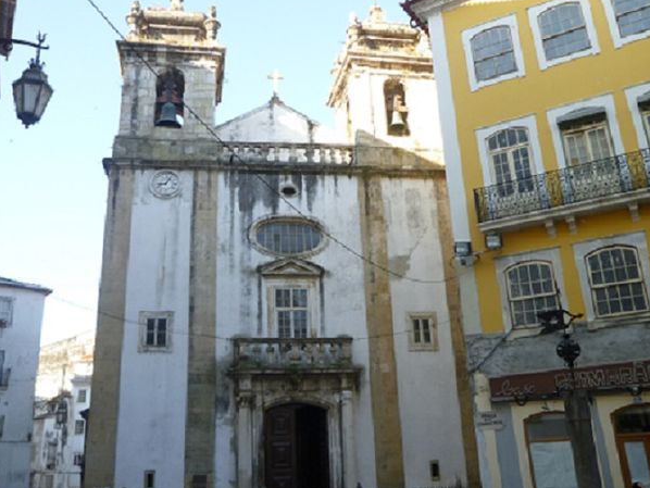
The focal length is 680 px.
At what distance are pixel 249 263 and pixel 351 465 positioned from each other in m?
6.80

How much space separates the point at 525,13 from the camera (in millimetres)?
17603

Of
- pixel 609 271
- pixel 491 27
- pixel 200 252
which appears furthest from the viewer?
pixel 200 252

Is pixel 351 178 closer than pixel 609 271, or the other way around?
pixel 609 271

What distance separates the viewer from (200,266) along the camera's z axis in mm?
21190

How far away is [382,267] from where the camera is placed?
22147 mm

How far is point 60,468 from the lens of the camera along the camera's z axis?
5218cm

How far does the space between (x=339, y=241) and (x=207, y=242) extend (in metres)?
4.33

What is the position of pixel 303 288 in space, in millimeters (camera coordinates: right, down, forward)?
(-684, 1412, 21699)

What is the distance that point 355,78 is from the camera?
82.1ft

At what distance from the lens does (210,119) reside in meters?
23.5

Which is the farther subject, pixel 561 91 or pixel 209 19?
pixel 209 19

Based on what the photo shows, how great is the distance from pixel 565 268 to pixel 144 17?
679 inches

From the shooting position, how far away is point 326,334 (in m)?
21.1

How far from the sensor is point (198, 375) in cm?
1997

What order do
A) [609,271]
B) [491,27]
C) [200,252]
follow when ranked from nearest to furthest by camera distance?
1. [609,271]
2. [491,27]
3. [200,252]

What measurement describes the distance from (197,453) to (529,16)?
1475cm

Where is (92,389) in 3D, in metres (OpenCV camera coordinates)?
(-6.62, 4.15, 19.23)

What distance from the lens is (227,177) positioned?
2258cm

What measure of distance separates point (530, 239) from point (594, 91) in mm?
3814

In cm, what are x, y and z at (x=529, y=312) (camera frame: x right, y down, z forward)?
(462, 154, 1567)

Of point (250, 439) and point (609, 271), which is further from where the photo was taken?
point (250, 439)

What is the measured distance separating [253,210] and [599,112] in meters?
10.9
